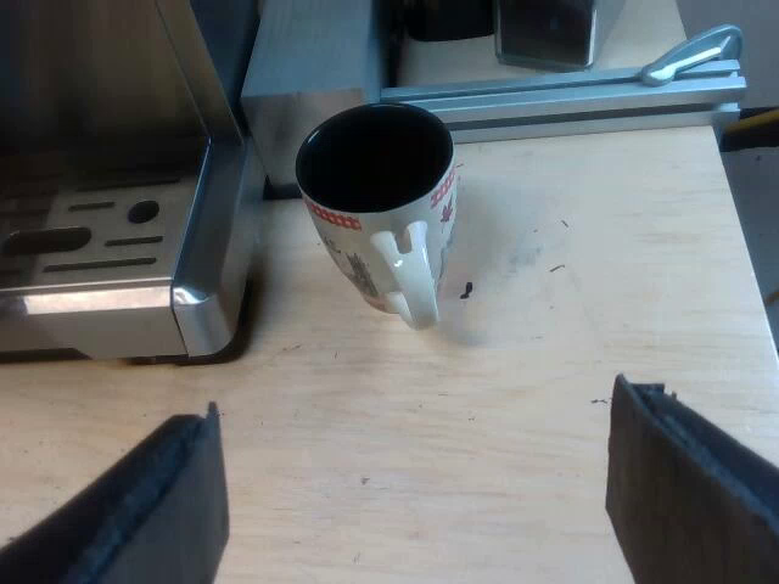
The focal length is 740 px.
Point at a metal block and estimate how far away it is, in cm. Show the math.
Pixel: (312, 73)
Endpoints: (241, 98), (379, 98)
Apparent size = 379 − 241 = 138 px
Real size ≈ 8.9 cm
Distance = focal length × real size ÷ apparent size = 740 × 8.9 ÷ 138 = 47.7 cm
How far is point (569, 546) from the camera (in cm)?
34.7
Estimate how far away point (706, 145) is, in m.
0.499
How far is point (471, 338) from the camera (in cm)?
42.8
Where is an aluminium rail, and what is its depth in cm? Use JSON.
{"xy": [560, 97], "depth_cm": 50.4}
